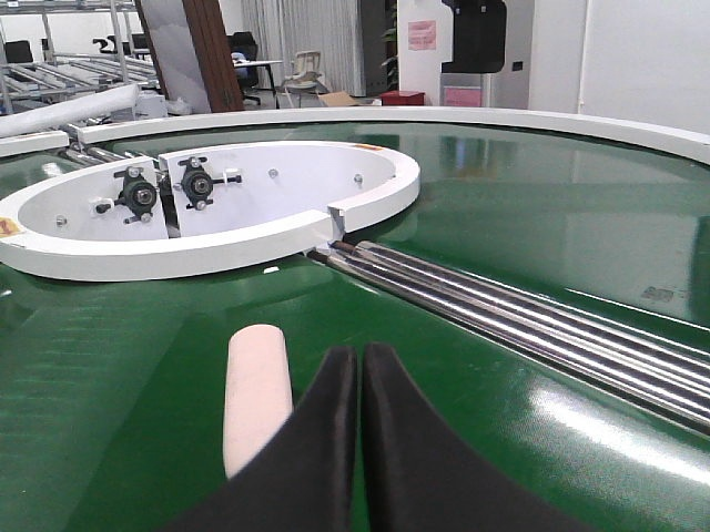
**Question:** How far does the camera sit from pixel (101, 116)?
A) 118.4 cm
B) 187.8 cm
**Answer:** B

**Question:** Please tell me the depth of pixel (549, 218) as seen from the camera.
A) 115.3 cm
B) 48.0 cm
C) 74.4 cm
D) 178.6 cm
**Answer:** C

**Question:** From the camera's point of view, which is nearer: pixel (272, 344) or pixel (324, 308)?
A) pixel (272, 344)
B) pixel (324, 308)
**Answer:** A

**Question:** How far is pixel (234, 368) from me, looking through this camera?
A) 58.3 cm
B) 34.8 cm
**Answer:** B

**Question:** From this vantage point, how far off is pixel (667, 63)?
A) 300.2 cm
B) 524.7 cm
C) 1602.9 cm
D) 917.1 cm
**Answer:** A

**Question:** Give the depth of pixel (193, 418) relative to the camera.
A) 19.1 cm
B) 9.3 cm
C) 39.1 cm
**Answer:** C

